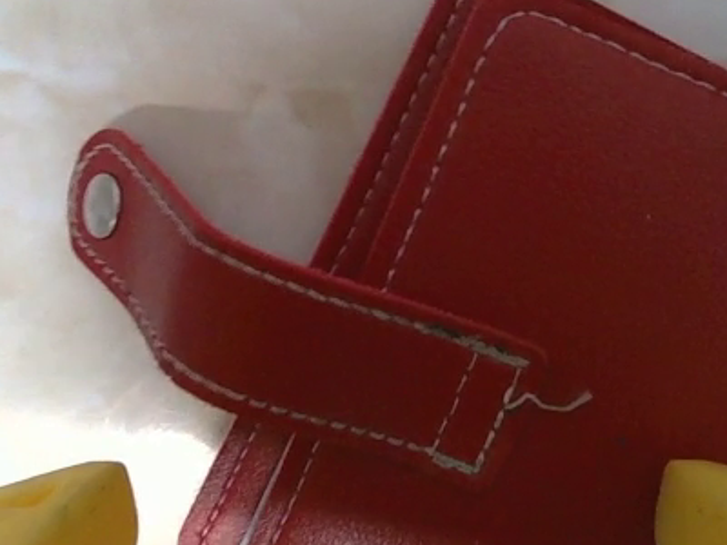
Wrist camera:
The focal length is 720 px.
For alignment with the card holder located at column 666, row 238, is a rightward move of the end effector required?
yes
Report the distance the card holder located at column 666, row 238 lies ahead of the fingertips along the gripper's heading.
Close to 1.0 centimeters.
